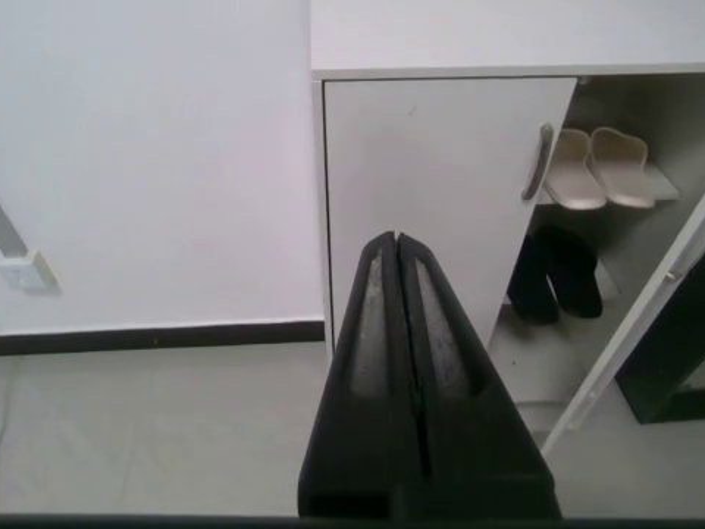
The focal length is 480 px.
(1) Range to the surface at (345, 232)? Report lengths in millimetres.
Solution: 488
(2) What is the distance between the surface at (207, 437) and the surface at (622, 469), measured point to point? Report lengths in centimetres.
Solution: 75.0
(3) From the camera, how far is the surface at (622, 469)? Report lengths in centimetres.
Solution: 84.8
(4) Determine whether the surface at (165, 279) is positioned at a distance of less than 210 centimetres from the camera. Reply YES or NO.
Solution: YES
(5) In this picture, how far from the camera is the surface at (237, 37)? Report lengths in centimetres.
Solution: 59.6
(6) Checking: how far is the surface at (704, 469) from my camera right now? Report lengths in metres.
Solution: 0.849
